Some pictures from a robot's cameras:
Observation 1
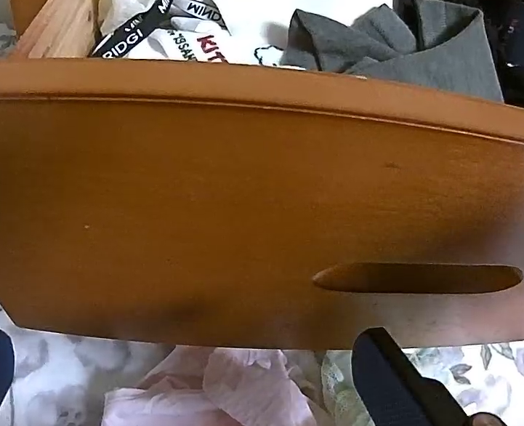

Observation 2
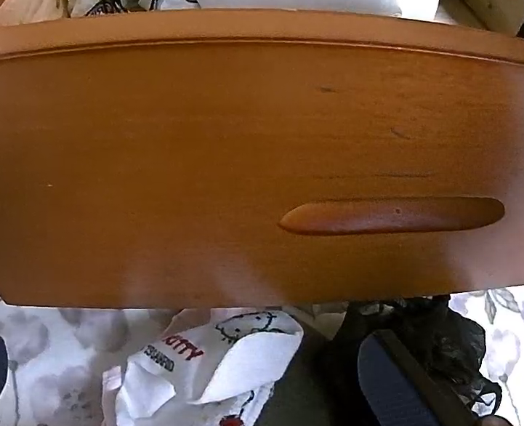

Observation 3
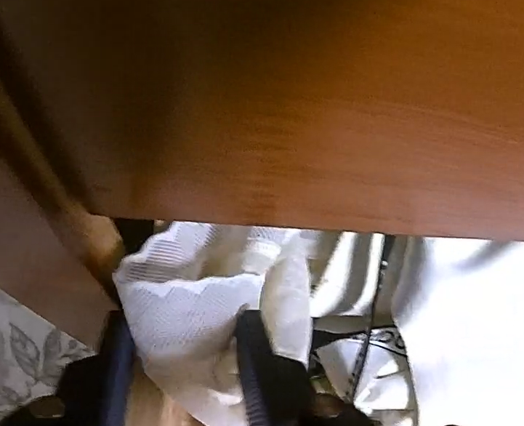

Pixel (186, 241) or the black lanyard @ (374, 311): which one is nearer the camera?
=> pixel (186, 241)
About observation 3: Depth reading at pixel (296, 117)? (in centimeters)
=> 6.4
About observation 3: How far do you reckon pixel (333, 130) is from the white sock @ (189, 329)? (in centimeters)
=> 6.8
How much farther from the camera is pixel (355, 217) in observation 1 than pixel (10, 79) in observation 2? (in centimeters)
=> 3.5
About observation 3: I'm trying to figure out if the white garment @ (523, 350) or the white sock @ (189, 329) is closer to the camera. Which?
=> white sock
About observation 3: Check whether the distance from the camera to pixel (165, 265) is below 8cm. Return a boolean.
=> false
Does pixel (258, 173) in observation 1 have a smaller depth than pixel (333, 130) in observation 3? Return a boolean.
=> false
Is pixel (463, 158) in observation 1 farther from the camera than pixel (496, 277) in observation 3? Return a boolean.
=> false
